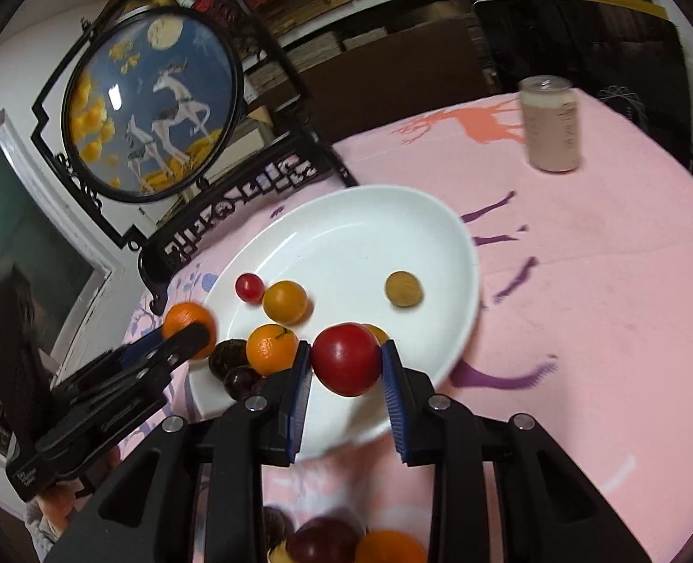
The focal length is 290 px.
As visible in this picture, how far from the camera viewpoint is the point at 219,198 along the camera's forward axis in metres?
0.39

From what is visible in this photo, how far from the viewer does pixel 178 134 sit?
0.31 meters

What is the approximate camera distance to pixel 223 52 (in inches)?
10.23

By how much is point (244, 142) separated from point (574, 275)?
4.005 ft

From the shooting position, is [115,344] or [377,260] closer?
[377,260]

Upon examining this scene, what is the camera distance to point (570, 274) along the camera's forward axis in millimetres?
154

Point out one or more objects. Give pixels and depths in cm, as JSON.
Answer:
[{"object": "tomato", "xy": [346, 357], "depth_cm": 11.2}]

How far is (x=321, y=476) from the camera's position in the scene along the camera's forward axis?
151 millimetres

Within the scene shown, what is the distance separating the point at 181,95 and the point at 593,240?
0.49 meters

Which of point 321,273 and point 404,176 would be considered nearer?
point 321,273

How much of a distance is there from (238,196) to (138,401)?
36.5cm

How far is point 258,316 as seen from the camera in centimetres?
26.9

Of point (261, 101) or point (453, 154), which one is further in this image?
point (261, 101)

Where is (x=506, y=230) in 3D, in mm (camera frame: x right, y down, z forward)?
(130, -41, 203)

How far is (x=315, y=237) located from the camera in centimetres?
30.2

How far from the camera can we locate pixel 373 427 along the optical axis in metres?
0.13

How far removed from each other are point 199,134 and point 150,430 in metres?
0.39

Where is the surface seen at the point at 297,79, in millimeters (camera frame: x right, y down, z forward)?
(-65, -267, 306)
